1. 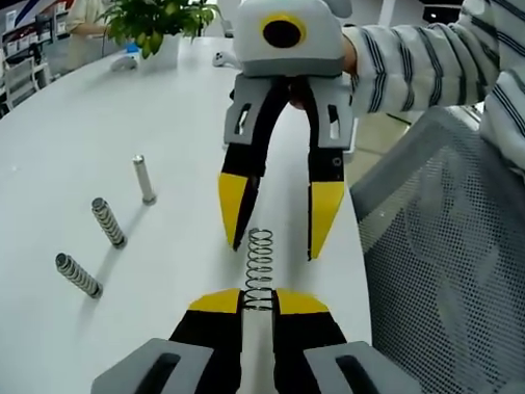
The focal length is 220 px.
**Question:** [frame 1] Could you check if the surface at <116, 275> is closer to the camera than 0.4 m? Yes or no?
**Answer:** Yes

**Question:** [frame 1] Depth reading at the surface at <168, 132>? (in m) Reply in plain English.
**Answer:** Around 0.323 m.

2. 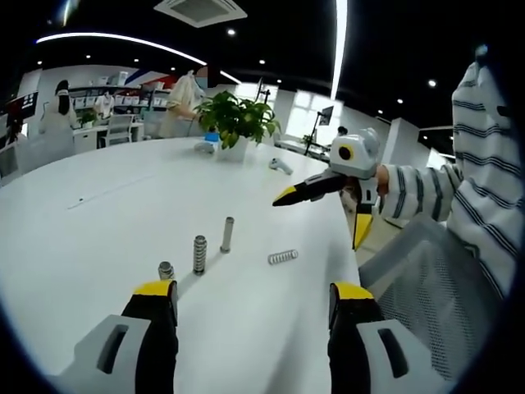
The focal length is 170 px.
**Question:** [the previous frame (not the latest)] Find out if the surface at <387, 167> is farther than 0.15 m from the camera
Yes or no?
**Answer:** Yes

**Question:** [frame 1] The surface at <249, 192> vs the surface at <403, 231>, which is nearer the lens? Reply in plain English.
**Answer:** the surface at <249, 192>

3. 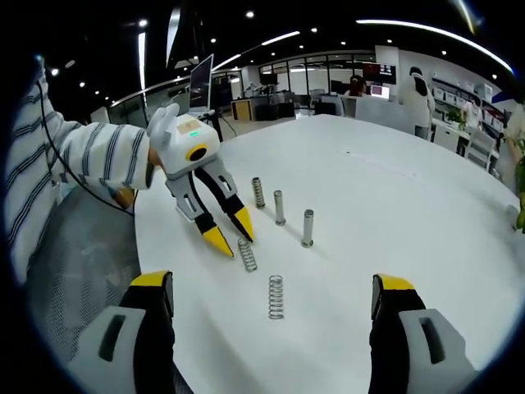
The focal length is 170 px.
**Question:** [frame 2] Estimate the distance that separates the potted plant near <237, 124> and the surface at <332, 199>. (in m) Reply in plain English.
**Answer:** They're about 0.498 m apart.

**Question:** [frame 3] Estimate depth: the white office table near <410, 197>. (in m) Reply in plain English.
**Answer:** I'd estimate 0.283 m.

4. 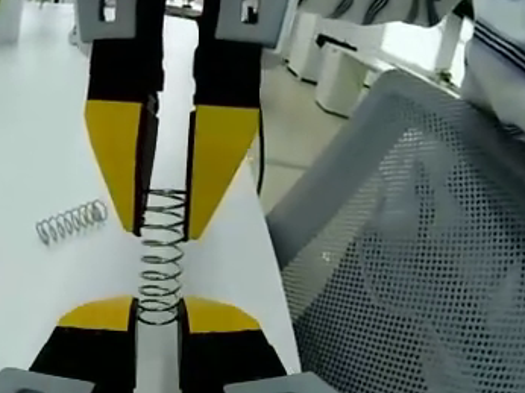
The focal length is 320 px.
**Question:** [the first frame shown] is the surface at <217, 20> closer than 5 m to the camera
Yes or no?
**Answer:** Yes

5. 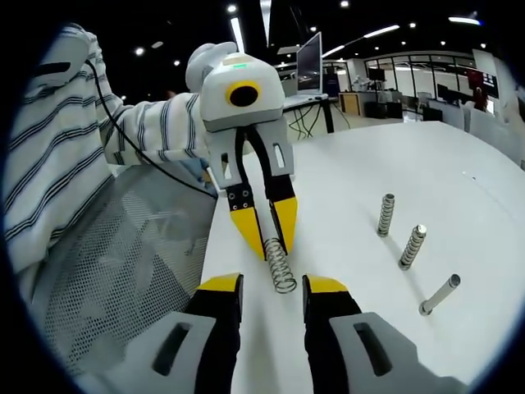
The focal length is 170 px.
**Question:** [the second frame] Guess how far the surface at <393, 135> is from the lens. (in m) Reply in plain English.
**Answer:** I'd estimate 3.206 m.

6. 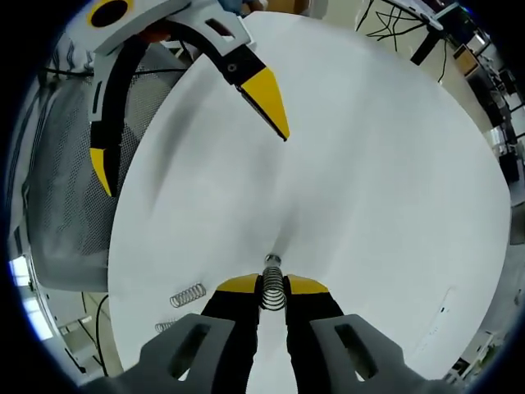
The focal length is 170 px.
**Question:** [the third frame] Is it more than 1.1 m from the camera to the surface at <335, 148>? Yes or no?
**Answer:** No

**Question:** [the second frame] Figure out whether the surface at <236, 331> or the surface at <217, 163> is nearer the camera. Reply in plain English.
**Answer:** The surface at <236, 331>, by the look of it.

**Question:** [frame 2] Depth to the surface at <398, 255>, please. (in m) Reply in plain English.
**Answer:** Looks like 0.220 m.

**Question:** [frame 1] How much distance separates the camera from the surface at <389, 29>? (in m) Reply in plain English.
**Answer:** Looks like 0.165 m.

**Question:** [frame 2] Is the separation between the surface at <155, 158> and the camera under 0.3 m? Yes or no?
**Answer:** No

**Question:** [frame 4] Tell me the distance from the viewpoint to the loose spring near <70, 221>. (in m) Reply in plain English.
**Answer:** Its depth is about 0.193 m.

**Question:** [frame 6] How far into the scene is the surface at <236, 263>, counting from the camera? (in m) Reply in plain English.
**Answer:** The surface at <236, 263> sits about 0.172 m away.

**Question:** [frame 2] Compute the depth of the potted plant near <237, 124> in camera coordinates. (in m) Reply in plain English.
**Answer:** The depth is 0.688 m.

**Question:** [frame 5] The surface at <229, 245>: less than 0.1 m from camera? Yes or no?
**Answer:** No

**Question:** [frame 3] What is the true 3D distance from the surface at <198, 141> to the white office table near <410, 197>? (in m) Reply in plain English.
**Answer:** Approximately 0.400 m.

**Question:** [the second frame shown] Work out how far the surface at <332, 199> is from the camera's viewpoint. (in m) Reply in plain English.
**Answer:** Approximately 0.627 m.

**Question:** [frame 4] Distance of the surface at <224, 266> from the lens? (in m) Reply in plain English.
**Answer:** The depth is 0.221 m.

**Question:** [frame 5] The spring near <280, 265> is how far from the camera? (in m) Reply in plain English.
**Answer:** 0.127 m or so.

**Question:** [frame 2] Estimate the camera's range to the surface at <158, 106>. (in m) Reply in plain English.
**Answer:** I'd estimate 4.106 m.

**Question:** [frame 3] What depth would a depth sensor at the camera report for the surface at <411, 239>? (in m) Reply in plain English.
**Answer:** That's 0.205 m.

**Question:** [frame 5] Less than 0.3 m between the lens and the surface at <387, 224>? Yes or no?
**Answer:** Yes

